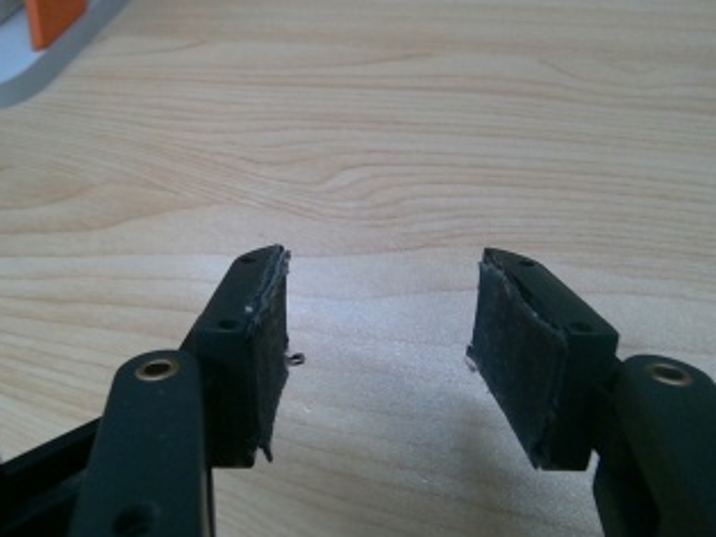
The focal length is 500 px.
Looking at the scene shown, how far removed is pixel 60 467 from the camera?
2.51 inches

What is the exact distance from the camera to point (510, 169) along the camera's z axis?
16.8 centimetres

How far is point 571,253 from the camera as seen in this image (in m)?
0.147

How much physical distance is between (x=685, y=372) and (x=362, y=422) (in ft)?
0.254

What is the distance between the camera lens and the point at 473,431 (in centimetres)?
12.3

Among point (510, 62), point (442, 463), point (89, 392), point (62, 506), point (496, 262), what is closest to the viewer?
point (62, 506)

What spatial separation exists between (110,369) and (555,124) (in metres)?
0.169

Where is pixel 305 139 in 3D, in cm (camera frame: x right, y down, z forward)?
(-2.0, -5.0, 19.0)

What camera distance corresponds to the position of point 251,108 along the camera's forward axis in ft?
0.674

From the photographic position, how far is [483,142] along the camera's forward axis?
177 millimetres

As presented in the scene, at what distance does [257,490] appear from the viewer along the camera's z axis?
0.400 ft

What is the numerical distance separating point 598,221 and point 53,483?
150 mm

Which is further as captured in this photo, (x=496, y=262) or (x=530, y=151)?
(x=530, y=151)

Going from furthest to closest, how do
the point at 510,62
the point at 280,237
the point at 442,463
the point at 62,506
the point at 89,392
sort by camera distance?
the point at 510,62 → the point at 280,237 → the point at 89,392 → the point at 442,463 → the point at 62,506

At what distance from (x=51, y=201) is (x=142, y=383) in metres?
0.162

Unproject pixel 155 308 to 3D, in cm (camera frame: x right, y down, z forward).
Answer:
(-6.5, 1.3, 15.6)

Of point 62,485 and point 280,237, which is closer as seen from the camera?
point 62,485

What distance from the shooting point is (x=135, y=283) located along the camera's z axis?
0.534 feet

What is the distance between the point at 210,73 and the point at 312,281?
12.8cm

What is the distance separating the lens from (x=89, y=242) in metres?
0.176

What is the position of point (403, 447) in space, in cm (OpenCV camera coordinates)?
(1.1, 4.4, 12.3)

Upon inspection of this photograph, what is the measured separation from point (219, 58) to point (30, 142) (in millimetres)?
93

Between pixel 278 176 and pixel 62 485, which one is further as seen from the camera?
pixel 278 176
